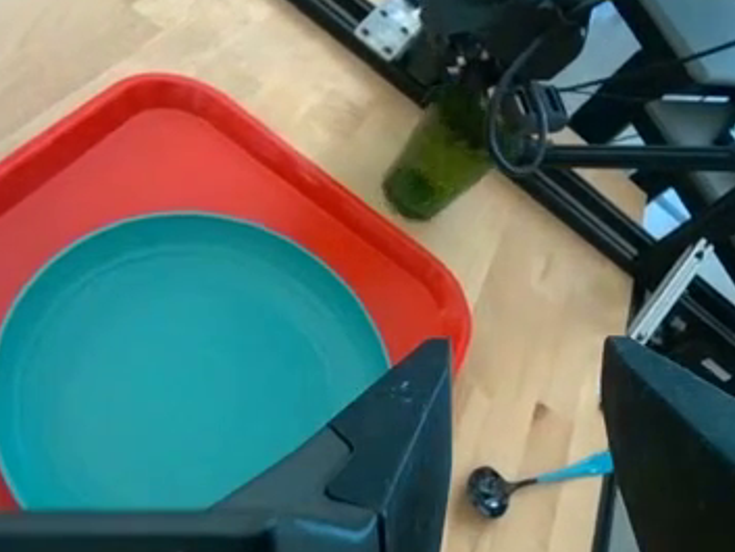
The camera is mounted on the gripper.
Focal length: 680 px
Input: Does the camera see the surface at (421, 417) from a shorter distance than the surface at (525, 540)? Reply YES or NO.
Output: YES.
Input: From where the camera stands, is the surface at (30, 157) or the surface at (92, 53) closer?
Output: The surface at (30, 157).
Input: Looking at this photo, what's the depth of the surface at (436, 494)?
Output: Roughly 88 mm.
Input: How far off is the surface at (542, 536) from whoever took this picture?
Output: Roughly 562 mm.
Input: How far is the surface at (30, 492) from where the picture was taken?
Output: Roughly 389 mm.
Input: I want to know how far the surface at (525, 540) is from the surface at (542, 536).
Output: Roughly 20 mm.
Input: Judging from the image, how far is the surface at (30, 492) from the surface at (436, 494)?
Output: Roughly 363 mm.
